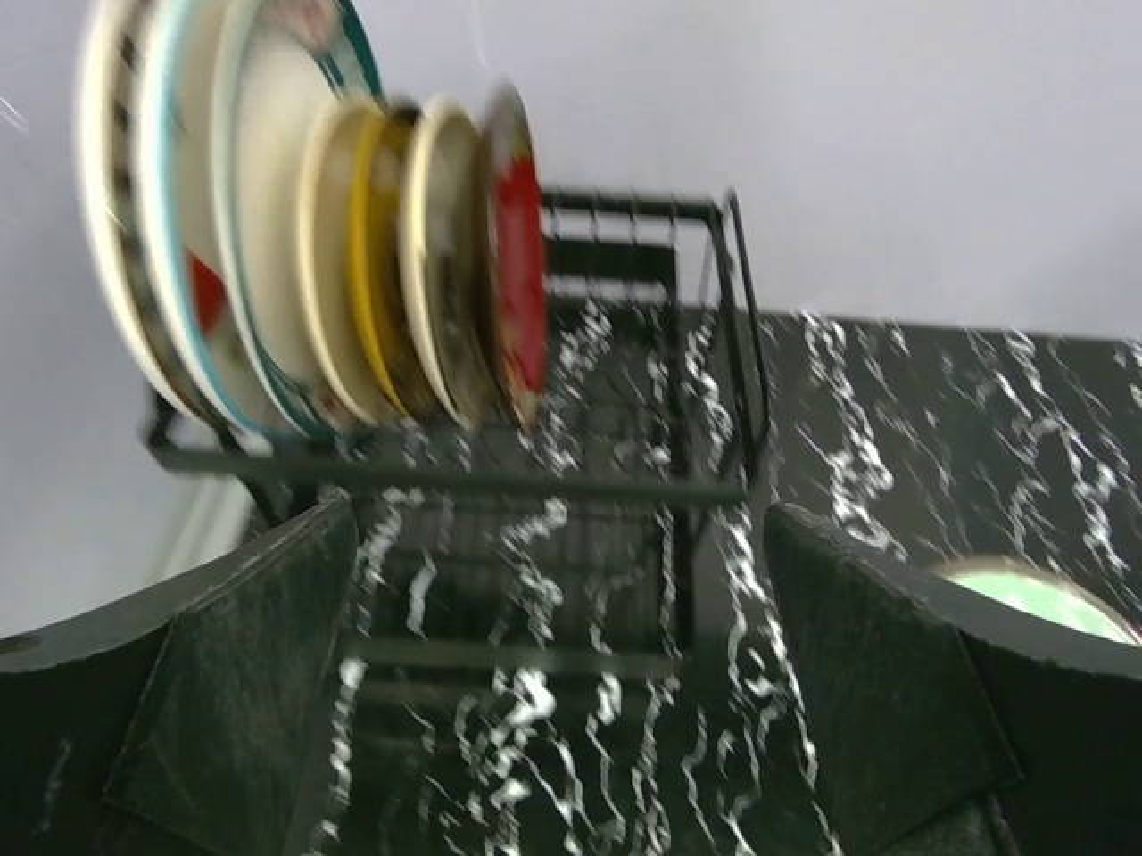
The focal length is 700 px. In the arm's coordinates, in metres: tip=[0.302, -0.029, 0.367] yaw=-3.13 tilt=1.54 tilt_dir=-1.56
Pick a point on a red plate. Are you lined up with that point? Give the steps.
Red plate: at (509, 346)
Spot straight below the gripper: (526, 828)
Gap right in the image: about -0.020 m
Gap up in the image: about 0.145 m
Image right, in the arm's axes = (cos(yaw), sin(yaw)) = (cos(-3.13), sin(-3.13)) = (-1.000, -0.012)
Image up, in the arm's axes = (-sin(yaw), cos(yaw)) = (0.012, -1.000)
Move = gap right * image right + gap up * image up = -0.020 * (-1.000, -0.012) + 0.145 * (0.012, -1.000) = (0.022, -0.145) m
Target = tip + move = (0.302, -0.029) + (0.022, -0.145) = (0.324, -0.174) m
Distance to move = sqrt(0.022^2 + (-0.145)^2) = 0.147 m
Lined up (within 0.02 m)? 0.147 >= 0.02, so no
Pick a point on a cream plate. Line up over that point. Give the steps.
Cream plate: at (331, 147)
Spot straight below the gripper: (526, 828)
Gap right in the image: about -0.094 m
Gap up in the image: about 0.183 m
Image right, in the arm's axes = (cos(yaw), sin(yaw)) = (cos(-3.13), sin(-3.13)) = (-1.000, -0.012)
Image up, in the arm's axes = (-sin(yaw), cos(yaw)) = (0.012, -1.000)
Move = gap right * image right + gap up * image up = -0.094 * (-1.000, -0.012) + 0.183 * (0.012, -1.000) = (0.096, -0.182) m
Target = tip + move = (0.302, -0.029) + (0.096, -0.182) = (0.398, -0.211) m
Distance to move = sqrt(0.096^2 + (-0.182)^2) = 0.206 m
Lined up before moving (within 0.02 m)? 0.206 >= 0.02, so no
